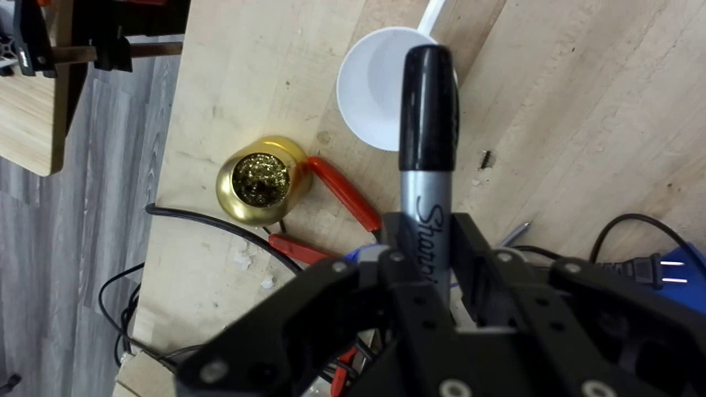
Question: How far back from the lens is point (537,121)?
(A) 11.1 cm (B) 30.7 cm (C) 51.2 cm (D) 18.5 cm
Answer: B

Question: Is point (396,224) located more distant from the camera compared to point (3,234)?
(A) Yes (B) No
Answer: B

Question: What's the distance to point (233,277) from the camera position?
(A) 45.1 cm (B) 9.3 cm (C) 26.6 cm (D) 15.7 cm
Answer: A

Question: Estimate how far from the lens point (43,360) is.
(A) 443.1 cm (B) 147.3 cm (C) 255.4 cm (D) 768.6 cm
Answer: C

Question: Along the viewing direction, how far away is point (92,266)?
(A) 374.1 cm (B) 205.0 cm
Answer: B

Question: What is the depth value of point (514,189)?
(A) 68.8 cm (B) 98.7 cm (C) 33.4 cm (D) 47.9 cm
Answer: C

